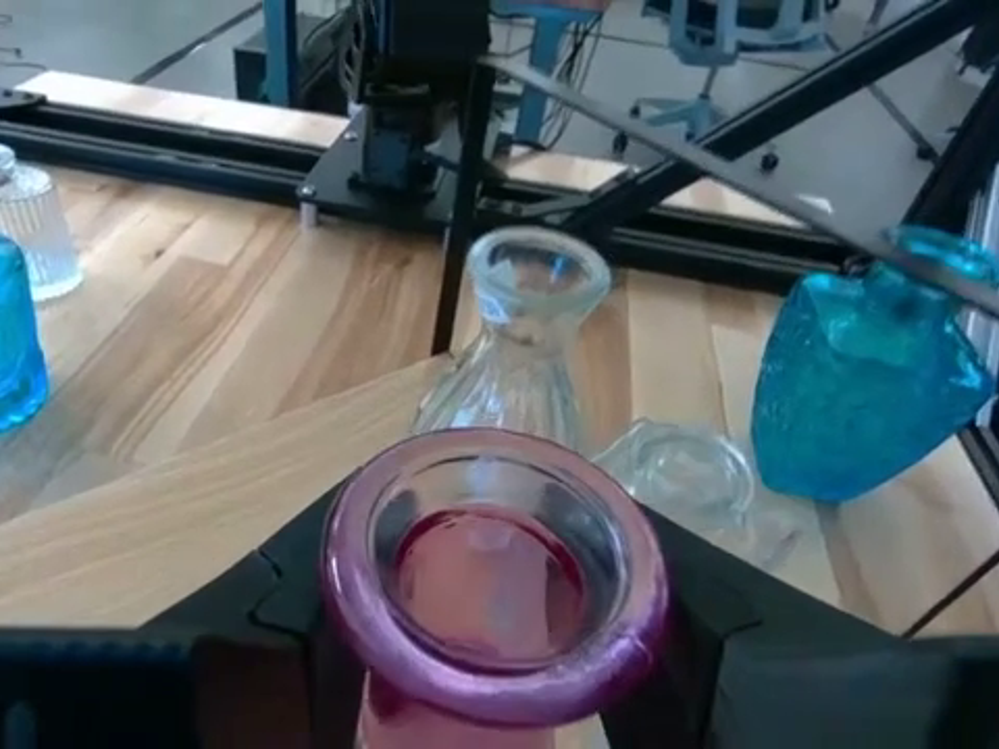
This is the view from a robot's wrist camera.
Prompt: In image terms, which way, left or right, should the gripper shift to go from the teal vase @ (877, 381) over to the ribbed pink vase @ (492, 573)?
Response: left

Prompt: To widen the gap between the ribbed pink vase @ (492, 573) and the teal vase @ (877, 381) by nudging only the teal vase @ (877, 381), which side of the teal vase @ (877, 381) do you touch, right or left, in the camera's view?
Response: left

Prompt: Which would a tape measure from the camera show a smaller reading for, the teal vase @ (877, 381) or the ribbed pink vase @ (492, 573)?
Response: the ribbed pink vase

